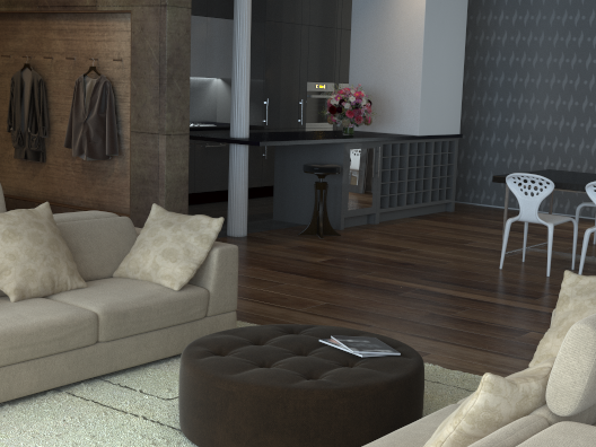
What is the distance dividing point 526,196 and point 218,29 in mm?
5452

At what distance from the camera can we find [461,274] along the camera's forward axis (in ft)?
26.4

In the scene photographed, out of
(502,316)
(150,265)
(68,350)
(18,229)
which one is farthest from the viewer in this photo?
(502,316)

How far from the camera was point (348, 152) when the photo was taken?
1019cm

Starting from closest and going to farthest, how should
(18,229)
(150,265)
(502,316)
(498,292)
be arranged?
(18,229) < (150,265) < (502,316) < (498,292)

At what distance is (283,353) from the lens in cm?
428

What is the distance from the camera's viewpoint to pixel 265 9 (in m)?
12.3

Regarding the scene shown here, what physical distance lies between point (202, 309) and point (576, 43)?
785 cm

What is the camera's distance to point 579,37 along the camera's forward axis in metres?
11.7

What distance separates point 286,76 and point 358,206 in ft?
9.68

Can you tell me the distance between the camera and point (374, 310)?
668cm

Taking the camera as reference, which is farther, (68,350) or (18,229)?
(18,229)

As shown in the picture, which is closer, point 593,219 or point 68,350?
point 68,350

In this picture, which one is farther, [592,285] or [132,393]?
[132,393]

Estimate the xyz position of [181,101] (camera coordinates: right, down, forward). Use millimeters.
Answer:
(-941, -990, 8199)

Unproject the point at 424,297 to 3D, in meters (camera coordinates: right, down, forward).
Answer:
(0.91, 0.53, 7.16)

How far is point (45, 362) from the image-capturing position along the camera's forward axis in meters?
4.64

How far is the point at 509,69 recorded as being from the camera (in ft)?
40.5

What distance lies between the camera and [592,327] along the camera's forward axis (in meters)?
2.48

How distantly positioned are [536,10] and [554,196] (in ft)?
7.43

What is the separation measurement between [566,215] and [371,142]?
9.90 ft

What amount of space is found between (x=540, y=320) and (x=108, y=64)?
4275 mm

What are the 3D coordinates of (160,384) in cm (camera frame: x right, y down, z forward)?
(-67, 78, 490)
